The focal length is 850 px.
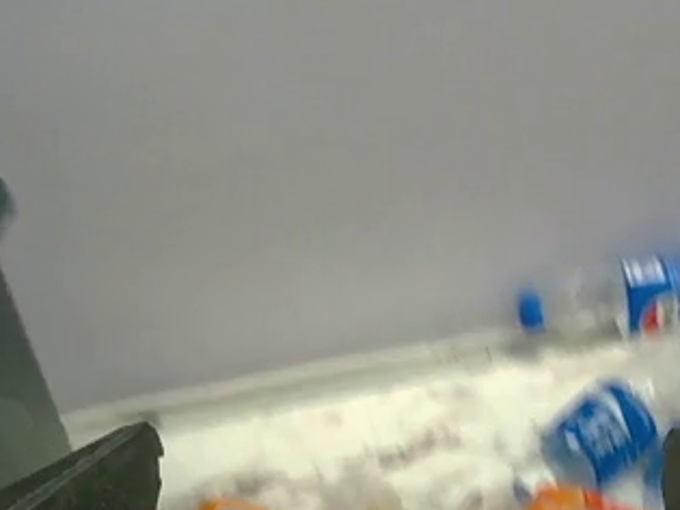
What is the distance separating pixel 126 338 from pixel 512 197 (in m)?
0.335

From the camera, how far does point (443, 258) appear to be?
0.714m

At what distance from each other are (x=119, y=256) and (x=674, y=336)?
1.561 feet

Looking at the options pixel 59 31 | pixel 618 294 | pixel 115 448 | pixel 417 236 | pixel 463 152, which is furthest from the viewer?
pixel 618 294

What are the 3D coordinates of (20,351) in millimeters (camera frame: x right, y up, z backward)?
(-152, -47, -425)

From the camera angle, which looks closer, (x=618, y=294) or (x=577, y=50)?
(x=577, y=50)

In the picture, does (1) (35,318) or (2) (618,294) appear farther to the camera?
(2) (618,294)

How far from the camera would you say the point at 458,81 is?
0.610 meters

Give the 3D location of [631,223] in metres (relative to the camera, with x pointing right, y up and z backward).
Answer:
(0.256, 0.028, -0.725)

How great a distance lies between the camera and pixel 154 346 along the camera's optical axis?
72.4cm

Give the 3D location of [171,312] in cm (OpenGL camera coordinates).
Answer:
(-13.4, -4.7, -70.3)

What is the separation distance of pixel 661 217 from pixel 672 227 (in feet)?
0.072

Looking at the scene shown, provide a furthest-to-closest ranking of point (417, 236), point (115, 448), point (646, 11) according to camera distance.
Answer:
point (417, 236) → point (646, 11) → point (115, 448)

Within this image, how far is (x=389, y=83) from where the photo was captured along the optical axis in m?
0.603

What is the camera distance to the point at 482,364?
29.08 inches

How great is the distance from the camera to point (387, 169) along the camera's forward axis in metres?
0.649

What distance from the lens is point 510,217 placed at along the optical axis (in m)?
0.696

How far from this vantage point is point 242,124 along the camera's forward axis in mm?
605

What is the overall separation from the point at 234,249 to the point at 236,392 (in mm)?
143

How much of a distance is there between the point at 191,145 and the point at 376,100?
0.434ft

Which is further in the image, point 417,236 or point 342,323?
point 342,323

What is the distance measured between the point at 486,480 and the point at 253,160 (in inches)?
11.79

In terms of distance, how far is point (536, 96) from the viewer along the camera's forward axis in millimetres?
627
